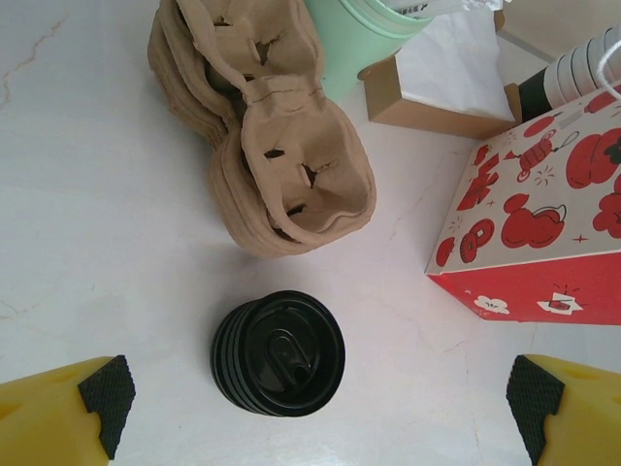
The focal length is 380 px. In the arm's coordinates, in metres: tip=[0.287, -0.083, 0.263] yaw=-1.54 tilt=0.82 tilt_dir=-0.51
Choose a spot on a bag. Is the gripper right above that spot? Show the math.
Bag: pixel (543, 223)
Where the gripper would land: (168, 338)
Offset right in the image: about 0.292 m
Offset up in the image: about 0.096 m
Image right, in the arm's axes = (cos(yaw), sin(yaw)) = (cos(-1.54), sin(-1.54)) = (0.031, -1.000)
Image up, in the arm's axes = (-sin(yaw), cos(yaw)) = (1.000, 0.031)
Move = offset right * image right + offset up * image up = 0.292 * (0.031, -1.000) + 0.096 * (1.000, 0.031) = (0.105, -0.289) m
New position = tip + move = (0.287, -0.083) + (0.105, -0.289) = (0.392, -0.372) m
Length of the move = sqrt(0.105^2 + (-0.289)^2) = 0.307 m
Lined up (within 0.02 m)? 0.307 >= 0.02, so no
